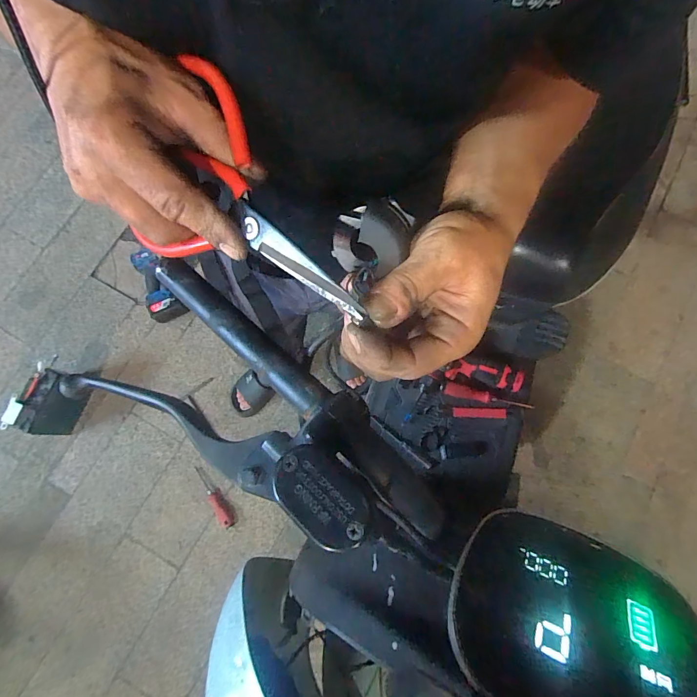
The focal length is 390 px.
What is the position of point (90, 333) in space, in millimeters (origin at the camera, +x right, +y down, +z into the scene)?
(-809, -47, 1232)

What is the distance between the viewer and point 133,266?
49.84 inches

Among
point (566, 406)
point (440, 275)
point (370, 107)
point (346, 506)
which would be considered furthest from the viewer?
point (566, 406)

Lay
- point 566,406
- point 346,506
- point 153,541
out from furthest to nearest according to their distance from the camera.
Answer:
point 566,406
point 153,541
point 346,506

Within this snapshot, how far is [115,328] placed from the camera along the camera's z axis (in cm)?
123.5

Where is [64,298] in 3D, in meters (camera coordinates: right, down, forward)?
(-0.913, -0.161, 1.263)

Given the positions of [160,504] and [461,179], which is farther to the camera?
[160,504]

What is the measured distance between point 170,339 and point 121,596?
2.330 ft

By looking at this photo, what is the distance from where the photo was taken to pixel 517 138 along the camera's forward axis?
26.2 cm

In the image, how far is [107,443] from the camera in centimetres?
112.8

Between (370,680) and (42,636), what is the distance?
91.2 centimetres

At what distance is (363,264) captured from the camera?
0.26m

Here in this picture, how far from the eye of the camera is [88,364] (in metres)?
1.20

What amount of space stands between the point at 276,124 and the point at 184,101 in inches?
2.08

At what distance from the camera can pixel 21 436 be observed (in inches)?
43.55

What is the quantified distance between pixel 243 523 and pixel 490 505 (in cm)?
67.0

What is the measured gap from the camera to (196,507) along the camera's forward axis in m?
1.11

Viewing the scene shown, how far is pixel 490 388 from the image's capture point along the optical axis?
2.852 feet

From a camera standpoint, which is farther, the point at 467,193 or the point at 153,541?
the point at 153,541

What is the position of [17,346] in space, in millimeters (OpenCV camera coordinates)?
(-992, -7, 1181)

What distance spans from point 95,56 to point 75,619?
131.9cm

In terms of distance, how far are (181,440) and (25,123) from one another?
1.35 meters

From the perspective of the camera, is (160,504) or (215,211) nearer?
(215,211)
